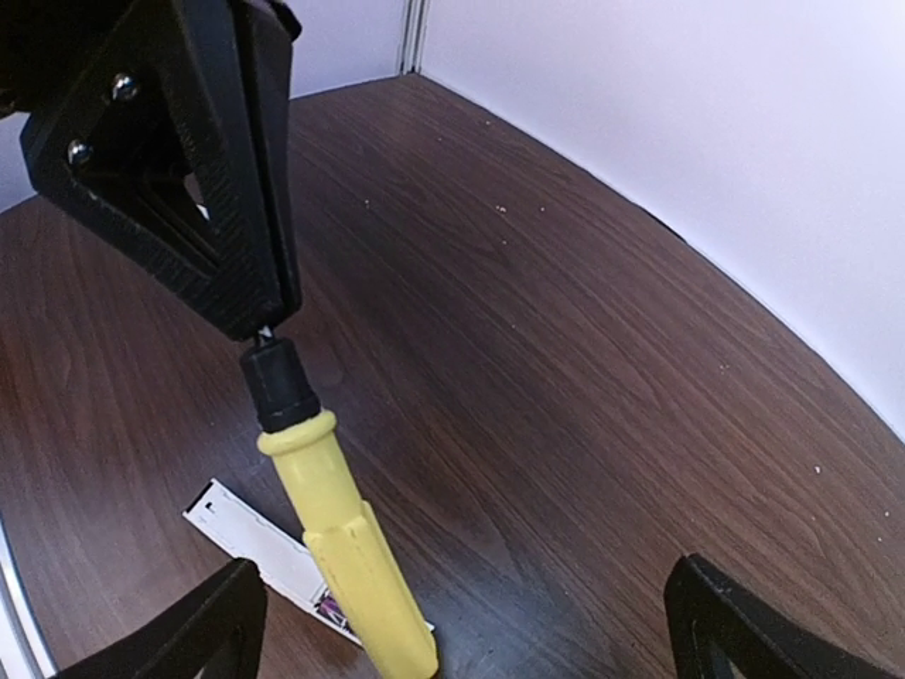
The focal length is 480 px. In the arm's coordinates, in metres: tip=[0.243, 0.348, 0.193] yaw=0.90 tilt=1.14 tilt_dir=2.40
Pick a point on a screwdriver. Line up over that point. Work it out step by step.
Screwdriver: pixel (347, 545)
Going straight down, the gripper lands at: (417, 650)
Offset right in the picture ≈ -0.027 m
Offset up in the picture ≈ 0.009 m
Picture right, in the arm's axes = (cos(yaw), sin(yaw)) = (cos(0.90), sin(0.90)) = (0.622, 0.783)
Picture up, in the arm's axes = (-sin(yaw), cos(yaw)) = (-0.783, 0.622)
Move = offset right × picture right + offset up × picture up = -0.027 × (0.622, 0.783) + 0.009 × (-0.783, 0.622) = (-0.024, -0.016) m
New position = tip + move = (0.243, 0.348) + (-0.024, -0.016) = (0.219, 0.332) m
Distance to move = √((-0.024)² + (-0.016)²) = 0.029 m
Lined up already (within 0.02 m)? 0.029 ≥ 0.02, so no
